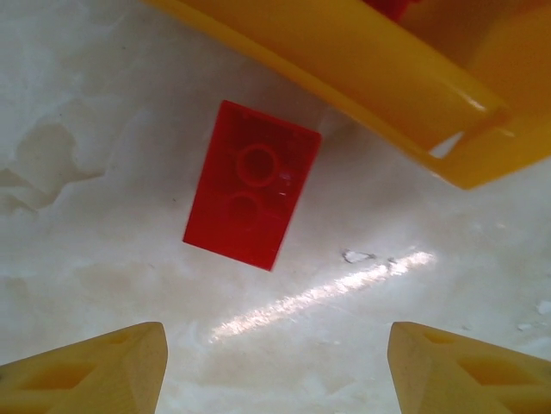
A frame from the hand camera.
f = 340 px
### how far to the glossy orange plastic bin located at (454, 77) from gripper tips in each direction
40 mm to the right, then 67 mm up, then 12 mm forward

### Shift needed to aim at the small red plastic lego brick located at (261, 155), excluding any forward motion?
5 mm to the left, then 42 mm up

### How much further along its pointing direction must the tool tip go to reach the level of the small red plastic lego brick located at (261, 155)?
around 35 mm

